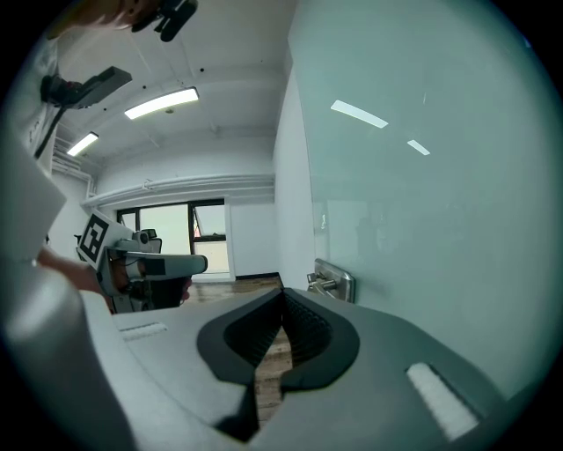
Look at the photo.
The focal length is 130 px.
* **measured depth of point (329, 277) (m):** 0.33
* **straight-line distance point (329, 277) to point (253, 128) (m):** 3.02
* **lens-to-point (230, 283) distance (m):** 2.27
